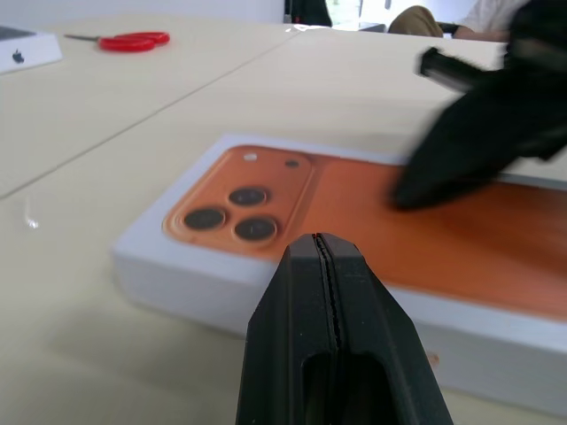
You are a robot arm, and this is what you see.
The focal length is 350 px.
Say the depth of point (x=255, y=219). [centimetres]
12.7 centimetres
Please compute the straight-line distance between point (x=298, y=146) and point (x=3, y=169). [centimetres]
18.5 centimetres
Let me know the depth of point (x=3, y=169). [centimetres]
21.3 centimetres
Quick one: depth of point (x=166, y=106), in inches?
12.0 inches
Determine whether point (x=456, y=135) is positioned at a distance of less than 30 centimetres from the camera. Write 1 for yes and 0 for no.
1
